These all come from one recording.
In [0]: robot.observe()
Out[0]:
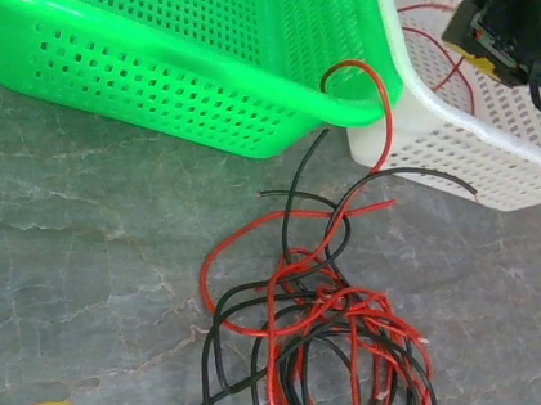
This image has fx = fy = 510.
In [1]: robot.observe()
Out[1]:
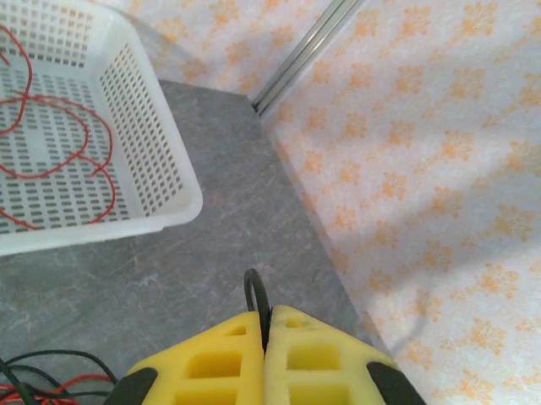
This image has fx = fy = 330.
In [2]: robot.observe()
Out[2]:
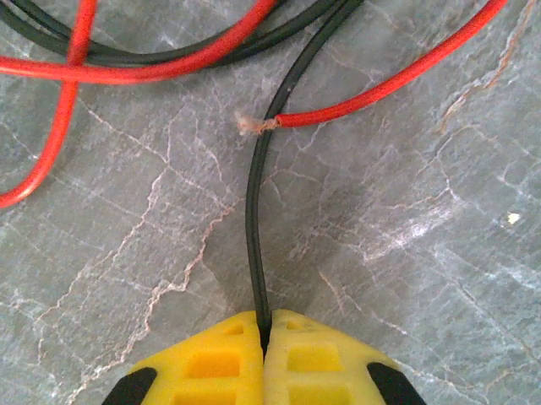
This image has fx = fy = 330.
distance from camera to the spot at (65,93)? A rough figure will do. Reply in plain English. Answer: In this image, the depth of the spot at (65,93) is roughly 82 mm.
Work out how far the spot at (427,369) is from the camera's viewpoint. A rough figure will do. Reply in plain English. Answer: The spot at (427,369) appears at a camera distance of 95 mm.
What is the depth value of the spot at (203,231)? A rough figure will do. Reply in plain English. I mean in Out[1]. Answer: The spot at (203,231) appears at a camera distance of 500 mm.
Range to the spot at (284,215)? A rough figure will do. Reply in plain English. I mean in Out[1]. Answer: From the lens, the spot at (284,215) is about 632 mm away.
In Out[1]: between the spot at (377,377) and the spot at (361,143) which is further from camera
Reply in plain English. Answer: Comparing how far the spot at (377,377) and the spot at (361,143) are from the camera, the farther is the spot at (361,143).
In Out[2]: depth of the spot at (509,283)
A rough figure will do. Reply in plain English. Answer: The depth of the spot at (509,283) is 91 mm.
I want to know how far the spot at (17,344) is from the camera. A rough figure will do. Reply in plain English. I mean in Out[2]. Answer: The spot at (17,344) sits 96 mm from the camera.
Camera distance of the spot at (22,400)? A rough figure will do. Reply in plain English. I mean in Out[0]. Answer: The z-distance from the camera to the spot at (22,400) is 215 mm.
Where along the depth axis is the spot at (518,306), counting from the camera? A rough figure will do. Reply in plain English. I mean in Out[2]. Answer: The range from the camera to the spot at (518,306) is 92 mm.
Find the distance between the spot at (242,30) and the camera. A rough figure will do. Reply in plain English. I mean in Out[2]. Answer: The distance from the camera to the spot at (242,30) is 80 mm.
